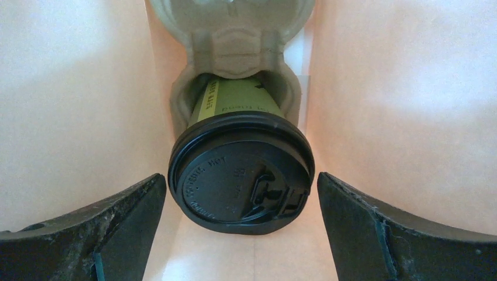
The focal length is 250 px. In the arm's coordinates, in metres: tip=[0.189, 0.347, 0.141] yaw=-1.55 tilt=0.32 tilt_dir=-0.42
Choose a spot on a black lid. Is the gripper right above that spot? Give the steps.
Black lid: at (242, 162)
Where the gripper would land: (241, 177)
Offset right in the picture ≈ -0.001 m
Offset up in the picture ≈ 0.026 m
Picture right, in the arm's axes = (cos(yaw), sin(yaw)) = (cos(-1.55), sin(-1.55)) = (0.021, -1.000)
Picture up, in the arm's axes = (-sin(yaw), cos(yaw)) = (1.000, 0.021)
Move = offset right × picture right + offset up × picture up = -0.001 × (0.021, -1.000) + 0.026 × (1.000, 0.021) = (0.026, 0.002) m
Goal = tip + move = (0.189, 0.347) + (0.026, 0.002) = (0.215, 0.349) m
Distance to move = √(0.026² + 0.002²) = 0.026 m
Lined up (within 0.02 m)? 0.026 ≥ 0.02, so no
